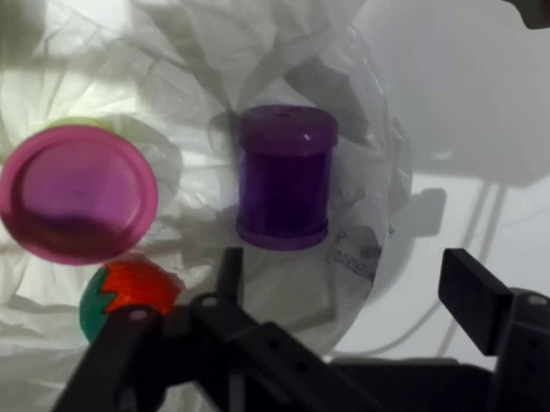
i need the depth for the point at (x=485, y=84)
243 mm.
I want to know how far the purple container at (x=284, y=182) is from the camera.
186 mm.
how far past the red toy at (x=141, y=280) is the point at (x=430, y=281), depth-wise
106 mm.
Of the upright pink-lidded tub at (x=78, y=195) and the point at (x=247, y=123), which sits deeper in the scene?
The point at (x=247, y=123).
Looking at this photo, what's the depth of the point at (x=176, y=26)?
163 mm.
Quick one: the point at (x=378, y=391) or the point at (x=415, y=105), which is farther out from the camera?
The point at (x=415, y=105).
